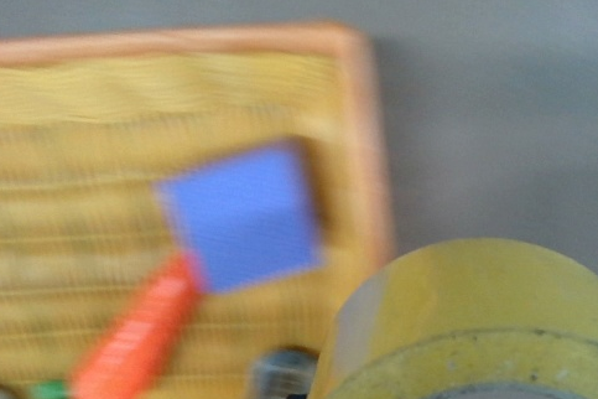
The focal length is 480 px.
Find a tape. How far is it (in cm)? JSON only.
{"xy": [467, 316], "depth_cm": 10.3}
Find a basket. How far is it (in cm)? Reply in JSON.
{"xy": [77, 122], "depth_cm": 26.2}
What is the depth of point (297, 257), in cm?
22.4
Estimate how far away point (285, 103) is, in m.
0.25
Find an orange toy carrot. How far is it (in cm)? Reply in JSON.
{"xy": [124, 363], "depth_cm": 27.8}
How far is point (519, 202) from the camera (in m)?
0.29
